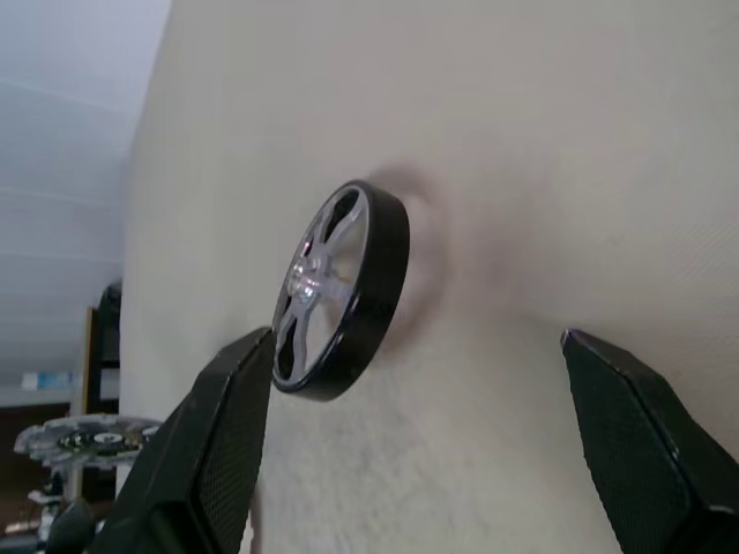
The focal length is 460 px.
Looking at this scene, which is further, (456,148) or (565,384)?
(456,148)

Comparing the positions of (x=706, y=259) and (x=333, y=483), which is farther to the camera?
(x=333, y=483)

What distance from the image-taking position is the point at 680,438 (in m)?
0.07

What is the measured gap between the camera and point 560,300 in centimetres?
10.6

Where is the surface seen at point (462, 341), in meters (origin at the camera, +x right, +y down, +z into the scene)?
(0.028, 0.018, 0.130)

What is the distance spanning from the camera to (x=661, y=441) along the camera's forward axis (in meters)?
0.07

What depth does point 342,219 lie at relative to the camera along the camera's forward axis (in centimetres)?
15.1

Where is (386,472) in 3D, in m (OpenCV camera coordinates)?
(0.008, 0.066, 0.153)

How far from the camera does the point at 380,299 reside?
0.13 m

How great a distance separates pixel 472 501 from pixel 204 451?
3.29 inches

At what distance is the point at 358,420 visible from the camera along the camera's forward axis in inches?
6.65

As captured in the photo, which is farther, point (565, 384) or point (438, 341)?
point (438, 341)

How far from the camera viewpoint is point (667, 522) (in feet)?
0.21

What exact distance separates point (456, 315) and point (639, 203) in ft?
0.18

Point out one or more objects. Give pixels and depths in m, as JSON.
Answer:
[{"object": "rotor", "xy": [341, 287], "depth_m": 0.138}]

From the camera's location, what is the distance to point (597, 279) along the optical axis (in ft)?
0.33

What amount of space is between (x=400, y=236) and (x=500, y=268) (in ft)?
0.10
